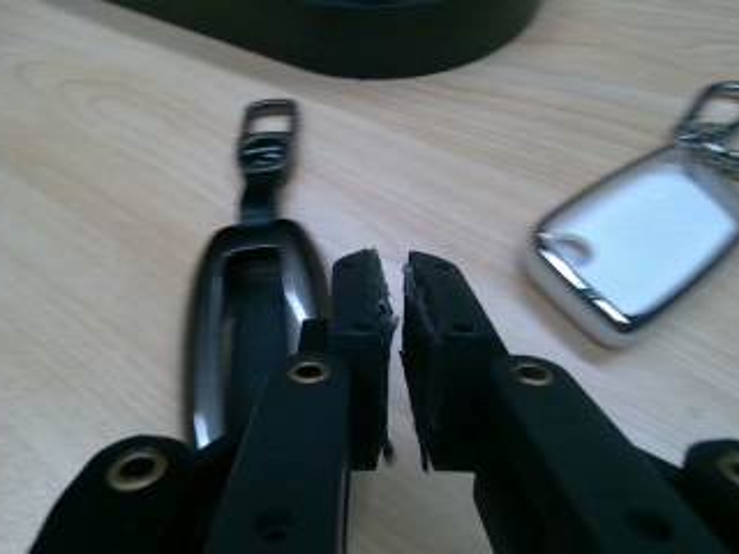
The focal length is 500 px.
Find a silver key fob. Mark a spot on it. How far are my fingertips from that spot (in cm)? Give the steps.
Where the fingertips would meet: pixel (389, 306), depth ~ 11.2 cm
Silver key fob: pixel (631, 243), depth ~ 13.9 cm
Forward = object depth - fingertip depth = 13.9 - 11.2 = 2.7 cm
Right of the fingertips ~ 7.0 cm
Down from the fingertips ~ -1.6 cm
Total distance = sqrt(forward**2 + right**2 + down**2) = sqrt(2.7**2 + 7.0**2 + (-1.6)**2) = 7.7 cm
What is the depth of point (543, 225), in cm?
14.4
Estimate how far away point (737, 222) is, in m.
0.143
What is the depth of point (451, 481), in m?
0.120
